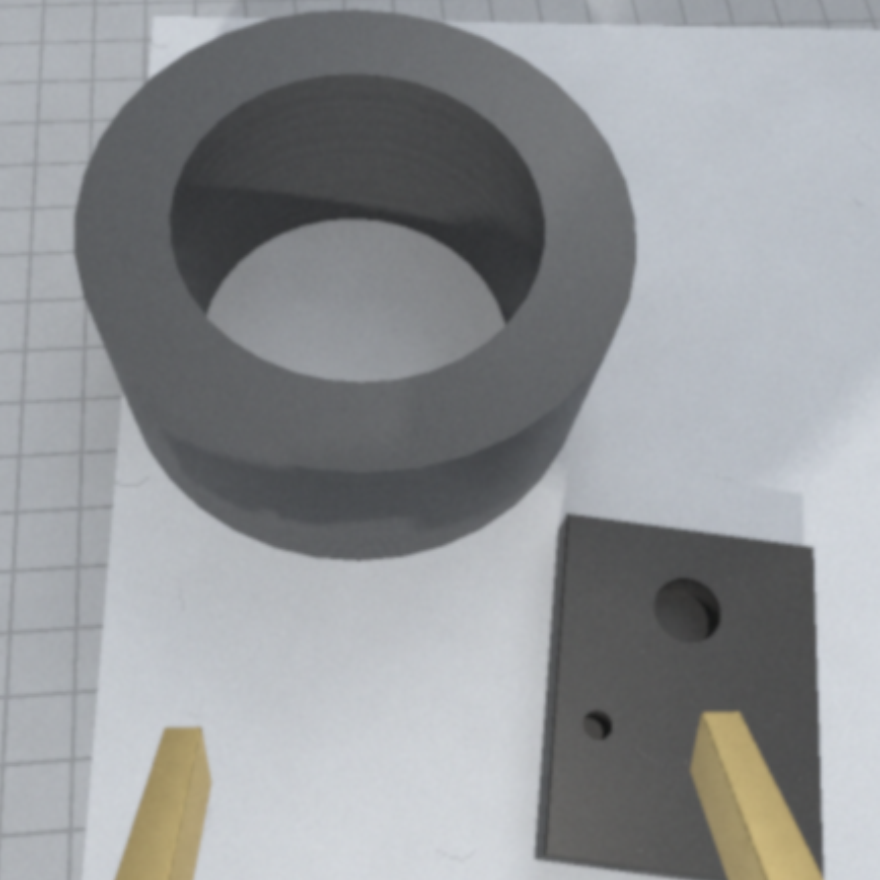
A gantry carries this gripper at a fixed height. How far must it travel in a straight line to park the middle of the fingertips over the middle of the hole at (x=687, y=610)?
About 69 millimeters.
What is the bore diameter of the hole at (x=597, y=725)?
About 6 millimeters.
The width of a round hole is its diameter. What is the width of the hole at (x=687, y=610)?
About 15 millimeters.
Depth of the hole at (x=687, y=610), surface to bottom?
About 8 millimeters.
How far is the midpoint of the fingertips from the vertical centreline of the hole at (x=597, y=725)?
About 38 millimeters.
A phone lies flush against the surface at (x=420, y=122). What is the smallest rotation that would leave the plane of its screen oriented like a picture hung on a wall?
About 0°.
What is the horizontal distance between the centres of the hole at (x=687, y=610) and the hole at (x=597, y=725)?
About 33 millimeters.
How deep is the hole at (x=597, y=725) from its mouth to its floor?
About 9 millimeters.
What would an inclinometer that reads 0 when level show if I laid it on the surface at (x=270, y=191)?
About 90°.
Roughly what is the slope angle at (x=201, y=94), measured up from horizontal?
About 0°.
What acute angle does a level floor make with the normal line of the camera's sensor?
About 63°.
